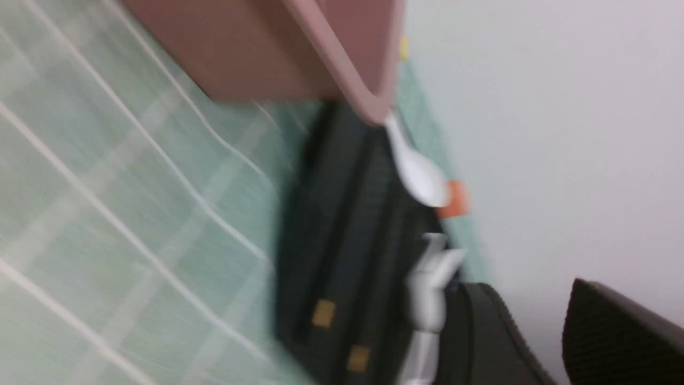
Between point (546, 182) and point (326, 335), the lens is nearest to point (326, 335).
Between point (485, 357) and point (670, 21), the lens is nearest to point (485, 357).
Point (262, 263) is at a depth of 27 centimetres.
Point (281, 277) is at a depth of 28 centimetres.
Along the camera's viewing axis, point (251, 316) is 25 centimetres out.
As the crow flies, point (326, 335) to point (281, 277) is 6 centimetres.
